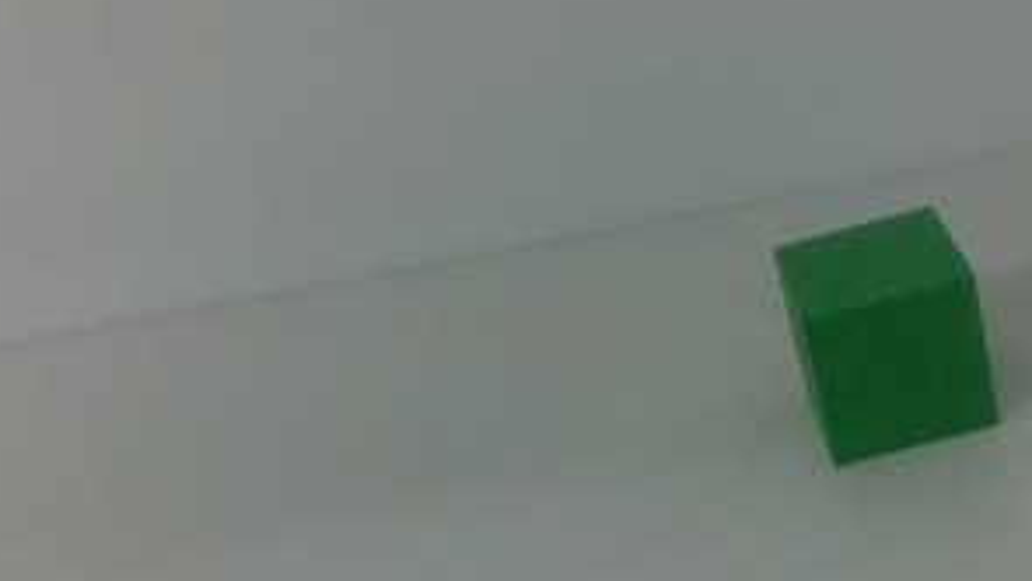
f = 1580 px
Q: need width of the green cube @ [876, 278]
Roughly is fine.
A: About 2 inches
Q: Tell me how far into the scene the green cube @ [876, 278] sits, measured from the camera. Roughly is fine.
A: About 17 inches
